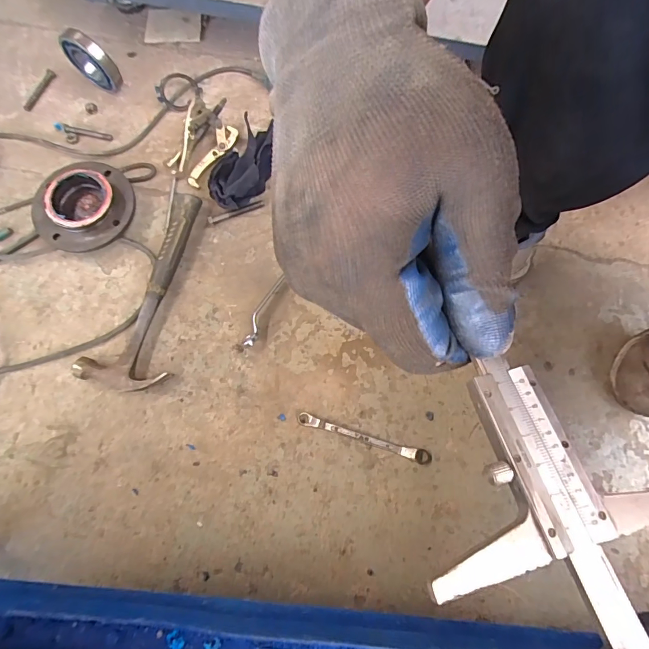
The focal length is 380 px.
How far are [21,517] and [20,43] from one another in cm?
83.3

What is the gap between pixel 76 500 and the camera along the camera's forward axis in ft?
1.76

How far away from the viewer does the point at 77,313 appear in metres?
0.60

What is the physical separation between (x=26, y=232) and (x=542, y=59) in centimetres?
74.6

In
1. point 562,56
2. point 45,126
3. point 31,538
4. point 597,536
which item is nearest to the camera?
point 597,536

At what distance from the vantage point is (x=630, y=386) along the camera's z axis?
554 mm

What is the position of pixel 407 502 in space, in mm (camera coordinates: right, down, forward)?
(118, 252, 538)

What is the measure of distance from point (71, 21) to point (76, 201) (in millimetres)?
399

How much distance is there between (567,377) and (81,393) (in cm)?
74.1

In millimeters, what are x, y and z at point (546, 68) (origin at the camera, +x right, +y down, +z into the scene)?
(127, -147, 218)

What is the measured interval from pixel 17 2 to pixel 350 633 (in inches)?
45.38

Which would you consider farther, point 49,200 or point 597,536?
point 49,200

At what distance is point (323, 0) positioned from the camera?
130 millimetres

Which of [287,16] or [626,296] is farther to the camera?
[626,296]

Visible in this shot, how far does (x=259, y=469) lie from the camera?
55.2 cm

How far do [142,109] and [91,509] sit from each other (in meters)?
0.67

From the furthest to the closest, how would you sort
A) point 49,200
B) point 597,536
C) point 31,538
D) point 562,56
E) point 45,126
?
point 45,126, point 49,200, point 31,538, point 562,56, point 597,536

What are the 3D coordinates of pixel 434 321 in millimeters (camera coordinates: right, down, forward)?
(39, -1, 136)

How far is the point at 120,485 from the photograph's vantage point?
21.41 inches

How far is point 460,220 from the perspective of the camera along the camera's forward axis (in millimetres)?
124

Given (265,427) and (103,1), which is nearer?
(265,427)

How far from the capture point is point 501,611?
51.0cm

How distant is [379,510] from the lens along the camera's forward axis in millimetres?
544
